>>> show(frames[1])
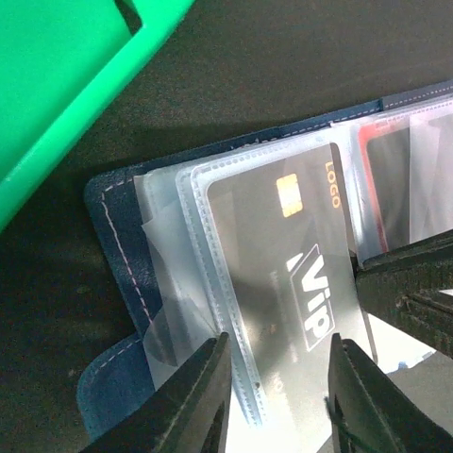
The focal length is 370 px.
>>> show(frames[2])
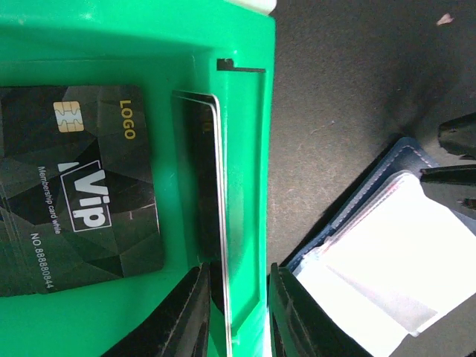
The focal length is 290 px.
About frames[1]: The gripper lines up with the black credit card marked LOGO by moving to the right.
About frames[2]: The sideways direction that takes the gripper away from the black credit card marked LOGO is right.
